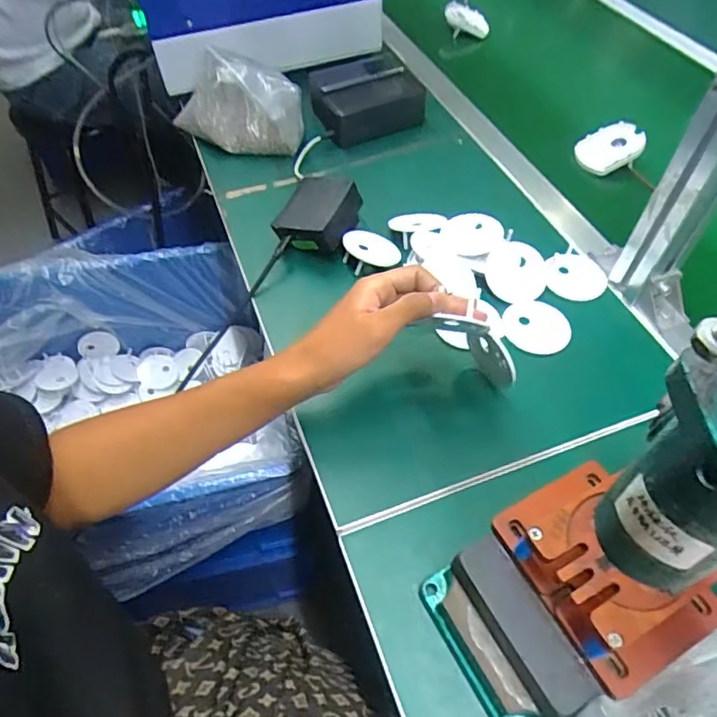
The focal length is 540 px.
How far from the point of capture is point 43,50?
92.0 cm

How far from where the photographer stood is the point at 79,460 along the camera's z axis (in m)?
0.42

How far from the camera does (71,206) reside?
4.489 feet

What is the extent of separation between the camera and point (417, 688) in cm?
34.7

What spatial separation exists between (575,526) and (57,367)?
2.702ft

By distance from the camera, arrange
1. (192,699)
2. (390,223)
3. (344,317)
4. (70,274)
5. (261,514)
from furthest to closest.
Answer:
(70,274) > (261,514) > (390,223) > (192,699) > (344,317)

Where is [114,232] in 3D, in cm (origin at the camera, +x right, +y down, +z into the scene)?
(-52.4, -27.0, 117.0)

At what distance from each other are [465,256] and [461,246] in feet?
0.04

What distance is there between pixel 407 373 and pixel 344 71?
0.41m

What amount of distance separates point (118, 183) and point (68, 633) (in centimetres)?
108.6

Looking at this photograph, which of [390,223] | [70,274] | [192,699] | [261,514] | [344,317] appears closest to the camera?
[344,317]

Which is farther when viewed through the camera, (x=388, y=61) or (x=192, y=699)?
(x=388, y=61)

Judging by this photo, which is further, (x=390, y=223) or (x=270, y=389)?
(x=390, y=223)

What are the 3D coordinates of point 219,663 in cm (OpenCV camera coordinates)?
(-12.2, 26.7, 47.8)

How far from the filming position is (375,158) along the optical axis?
0.65 meters

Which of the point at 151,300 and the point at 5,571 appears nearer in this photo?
the point at 5,571

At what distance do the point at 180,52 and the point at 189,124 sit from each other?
9.1cm

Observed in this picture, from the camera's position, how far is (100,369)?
0.89m

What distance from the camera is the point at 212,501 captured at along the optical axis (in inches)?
23.99

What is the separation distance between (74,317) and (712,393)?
0.83 meters

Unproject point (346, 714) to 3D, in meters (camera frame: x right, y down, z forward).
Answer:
(-0.011, 0.314, 0.480)

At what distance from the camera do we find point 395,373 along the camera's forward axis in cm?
49.5

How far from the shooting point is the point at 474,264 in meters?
0.54
